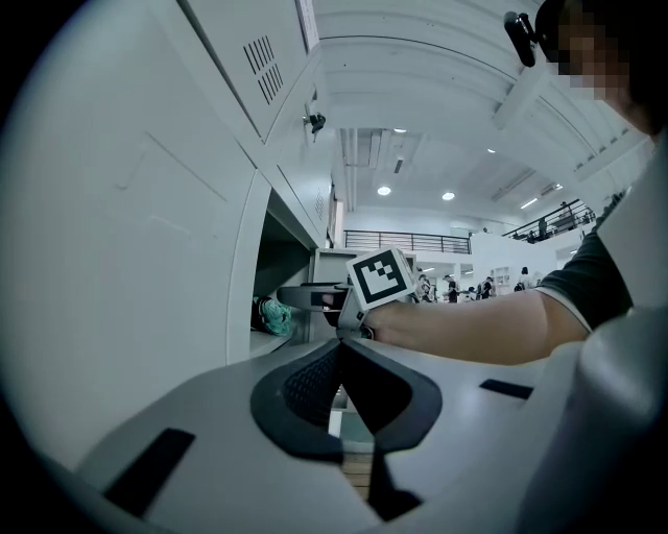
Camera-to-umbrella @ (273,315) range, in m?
0.31
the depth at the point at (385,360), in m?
0.08
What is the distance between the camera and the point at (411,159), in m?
3.81
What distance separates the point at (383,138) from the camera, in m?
3.44
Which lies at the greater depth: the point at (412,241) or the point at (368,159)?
point at (412,241)
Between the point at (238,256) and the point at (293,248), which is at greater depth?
point at (293,248)
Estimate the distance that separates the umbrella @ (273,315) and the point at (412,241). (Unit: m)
6.36
